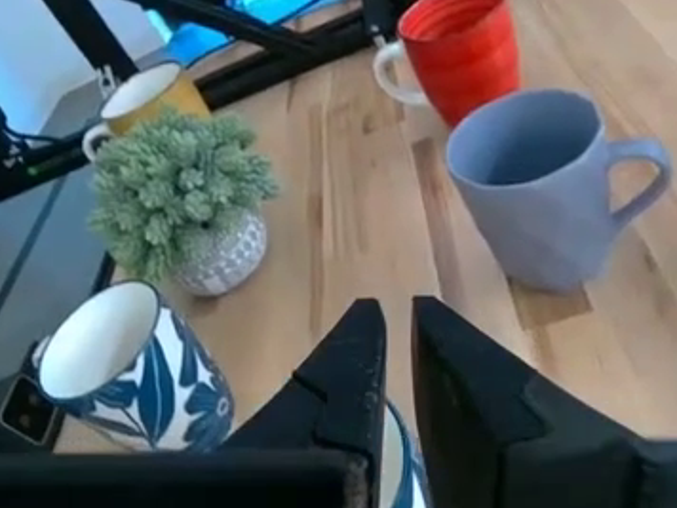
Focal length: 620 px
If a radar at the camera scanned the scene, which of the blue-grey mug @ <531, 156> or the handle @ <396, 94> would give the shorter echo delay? the blue-grey mug
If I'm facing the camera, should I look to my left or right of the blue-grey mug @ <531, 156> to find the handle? right
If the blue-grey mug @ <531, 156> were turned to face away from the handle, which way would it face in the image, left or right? right
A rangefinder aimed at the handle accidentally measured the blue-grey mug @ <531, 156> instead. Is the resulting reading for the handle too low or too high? too low
